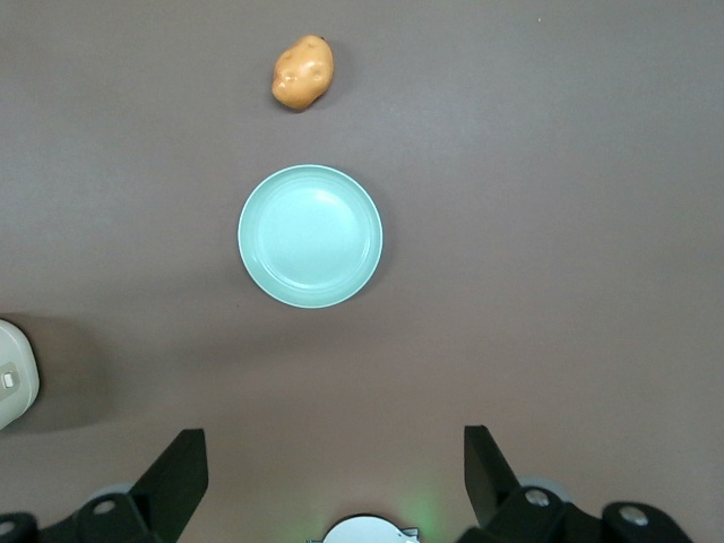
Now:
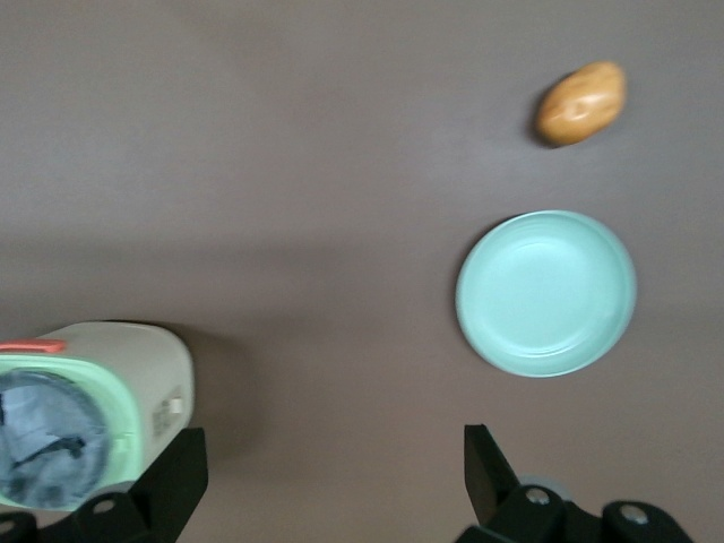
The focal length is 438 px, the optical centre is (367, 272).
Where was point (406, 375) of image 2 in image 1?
[220, 324]
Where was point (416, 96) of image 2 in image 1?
[174, 84]
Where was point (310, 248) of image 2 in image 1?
[113, 228]
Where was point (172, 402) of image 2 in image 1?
[4, 377]
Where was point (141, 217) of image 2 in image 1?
out of view
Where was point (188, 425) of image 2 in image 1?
[42, 401]
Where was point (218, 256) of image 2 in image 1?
[35, 247]
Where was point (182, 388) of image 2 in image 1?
[16, 365]
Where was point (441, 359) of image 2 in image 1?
[246, 306]
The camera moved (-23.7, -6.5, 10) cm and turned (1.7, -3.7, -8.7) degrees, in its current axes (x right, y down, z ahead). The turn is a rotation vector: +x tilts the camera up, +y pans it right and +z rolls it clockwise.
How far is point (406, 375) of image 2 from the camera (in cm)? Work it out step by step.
Match in image 1: (220, 324)
Lens distortion: small
With the camera's turn undone = (220, 324) rotated by (-1.7, 3.7, 8.7) degrees = (243, 316)
Parallax in x = 243 − 406 = -163 px
Pixels from centre = 243 − 367 = -124 px
Depth = (focal length × move right − pixels from centre × move ahead) / parallax = (438 × (-23.7) − (-124) × 10) / (-163) = (-10380.6 − (-1240)) / (-163) = -9140.6 / (-163) = 56.1 cm
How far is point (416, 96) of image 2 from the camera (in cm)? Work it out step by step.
Match in image 1: (174, 84)
Lens distortion: small
With the camera's turn undone = (174, 84) rotated by (-1.7, 3.7, 8.7) degrees = (237, 80)
Parallax in x = 237 − 416 = -179 px
Pixels from centre = 237 − 367 = -130 px
Depth = (focal length × move right − pixels from centre × move ahead) / parallax = (438 × (-23.7) − (-130) × 10) / (-179) = (-10380.6 − (-1300)) / (-179) = -9080.6 / (-179) = 50.7 cm
